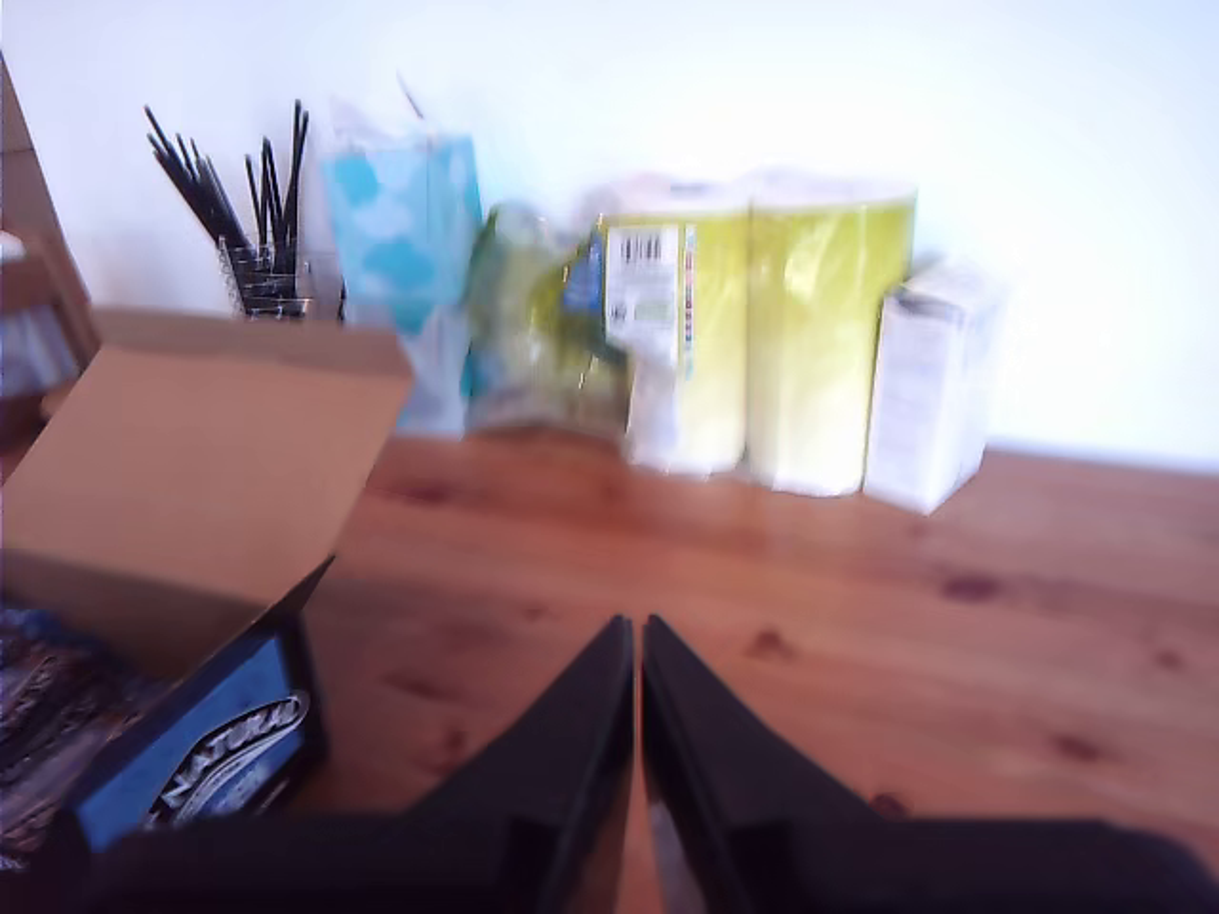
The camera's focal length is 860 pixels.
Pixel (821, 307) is 148 mm above the table.
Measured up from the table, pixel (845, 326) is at 134 mm.
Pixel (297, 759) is 16 mm above the table.
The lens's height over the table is 324 mm.
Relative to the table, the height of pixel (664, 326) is 133 mm.
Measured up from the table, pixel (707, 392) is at 77 mm.
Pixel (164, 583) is 89 mm above the table.
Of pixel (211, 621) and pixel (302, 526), pixel (211, 621) is lower.
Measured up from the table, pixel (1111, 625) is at 0 mm.
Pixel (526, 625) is 0 mm above the table.
